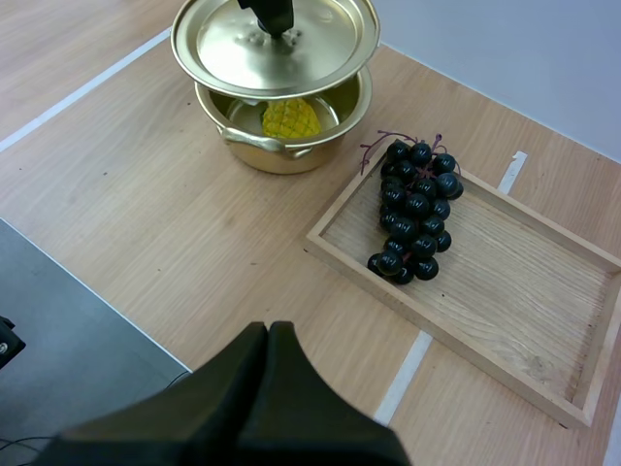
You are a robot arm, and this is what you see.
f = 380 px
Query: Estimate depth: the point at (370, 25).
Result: ~311 mm
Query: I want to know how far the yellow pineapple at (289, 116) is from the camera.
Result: ~359 mm
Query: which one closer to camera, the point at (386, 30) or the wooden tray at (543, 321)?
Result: the wooden tray at (543, 321)
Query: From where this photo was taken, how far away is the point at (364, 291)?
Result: ~338 mm
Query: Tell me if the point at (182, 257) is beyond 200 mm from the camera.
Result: yep
